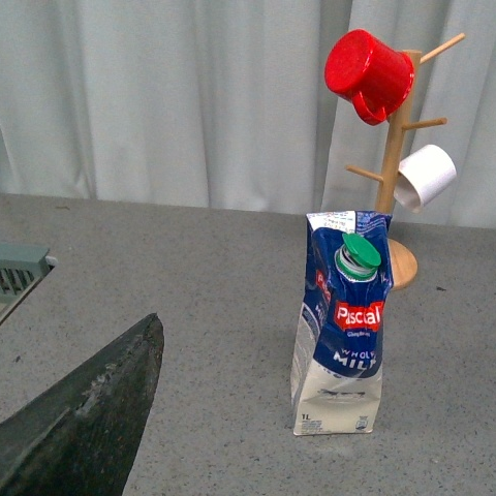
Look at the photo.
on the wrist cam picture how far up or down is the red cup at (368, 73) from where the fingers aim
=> Target offset 19 millimeters up.
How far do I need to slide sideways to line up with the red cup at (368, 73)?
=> Just about 63 millimeters to the right.
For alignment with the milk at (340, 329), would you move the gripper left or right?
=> right
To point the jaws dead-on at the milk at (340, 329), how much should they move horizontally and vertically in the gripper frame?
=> Move 22 millimeters to the right and 120 millimeters down.
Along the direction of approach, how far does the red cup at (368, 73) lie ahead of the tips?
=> Roughly 358 millimeters.
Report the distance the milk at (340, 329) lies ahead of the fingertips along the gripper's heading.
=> About 142 millimeters, forward only.
